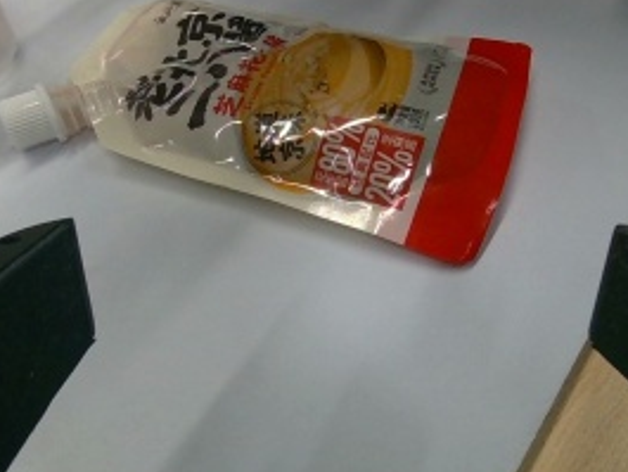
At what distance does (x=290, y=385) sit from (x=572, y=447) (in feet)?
0.234

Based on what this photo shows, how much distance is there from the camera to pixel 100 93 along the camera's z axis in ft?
0.596

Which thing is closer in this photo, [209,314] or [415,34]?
[209,314]

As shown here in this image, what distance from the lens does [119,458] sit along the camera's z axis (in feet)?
0.413

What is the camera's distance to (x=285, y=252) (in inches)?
6.20

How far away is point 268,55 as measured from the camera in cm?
17.9

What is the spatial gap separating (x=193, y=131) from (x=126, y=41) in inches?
2.53

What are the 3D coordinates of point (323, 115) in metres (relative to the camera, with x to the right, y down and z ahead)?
(0.003, -0.037, 0.161)

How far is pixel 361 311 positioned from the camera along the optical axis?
146mm

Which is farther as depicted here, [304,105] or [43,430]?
[304,105]

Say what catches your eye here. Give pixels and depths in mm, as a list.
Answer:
- pouch (302, 119): 162 mm

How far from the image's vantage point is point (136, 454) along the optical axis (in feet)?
0.415

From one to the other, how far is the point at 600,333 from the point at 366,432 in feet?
0.205

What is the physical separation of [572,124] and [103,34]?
0.185m

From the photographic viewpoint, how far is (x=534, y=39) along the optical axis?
0.674ft

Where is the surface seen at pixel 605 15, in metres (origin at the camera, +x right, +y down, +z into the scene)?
(0.118, -0.089, 0.212)

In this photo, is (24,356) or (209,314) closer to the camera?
(24,356)

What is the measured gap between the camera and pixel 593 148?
17.5cm
